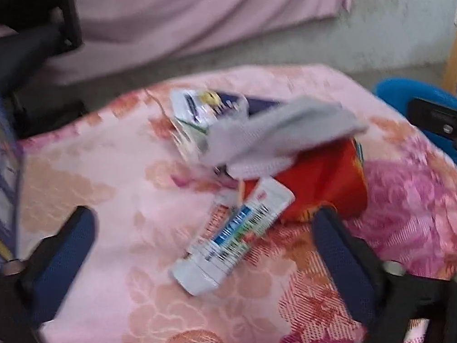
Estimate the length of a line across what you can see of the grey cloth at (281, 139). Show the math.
Physical size: about 3.9 cm
Endpoints: (274, 104), (288, 167)
Size in the image = sqrt((288 - 274)^2 + (167 - 104)^2) = 65 px
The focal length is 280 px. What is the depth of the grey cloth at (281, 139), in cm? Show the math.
Depth = focal length * physical size / size in the image = 280 * 3.9 / 65 = 16.8 cm
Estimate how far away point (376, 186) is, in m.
0.18
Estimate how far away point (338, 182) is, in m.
0.15
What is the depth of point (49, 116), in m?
0.99
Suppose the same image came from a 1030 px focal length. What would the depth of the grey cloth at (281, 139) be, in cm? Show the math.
Depth = focal length * physical size / size in the image = 1030 * 3.9 / 65 = 61.8 cm
